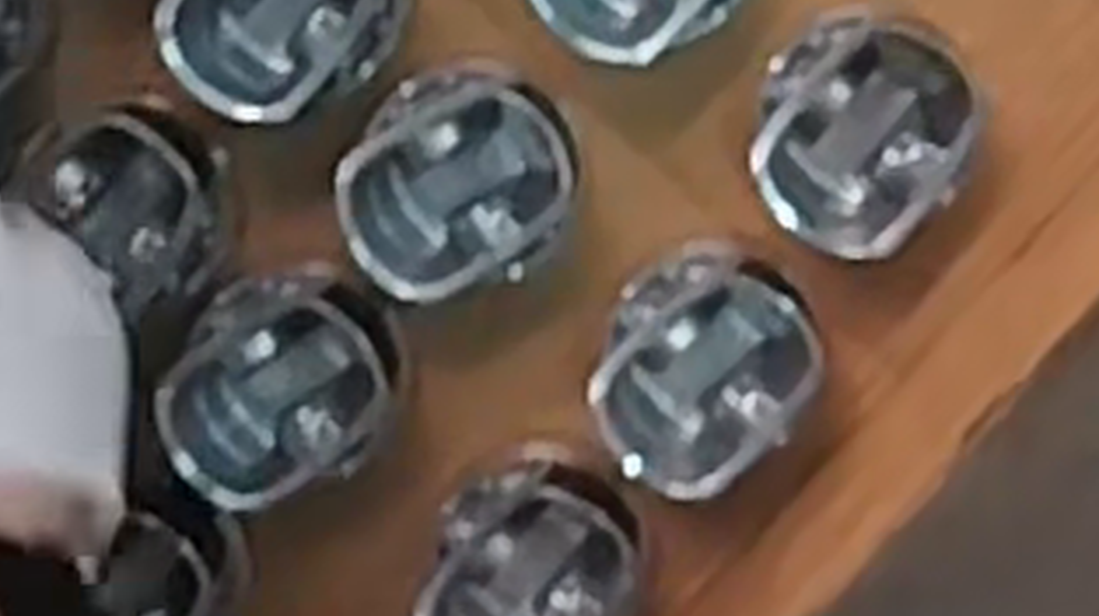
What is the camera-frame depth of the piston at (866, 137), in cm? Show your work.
Edge pixels: (866, 11), (866, 264)
Actual span across the line of sight ≈ 8.5 cm
Span in pixels = 264 - 11 = 253 px
Focal length ≈ 1980 px
Distance from the camera = focal length * actual span / span in pixels = 1980 * 8.5 / 253 = 66.5 cm
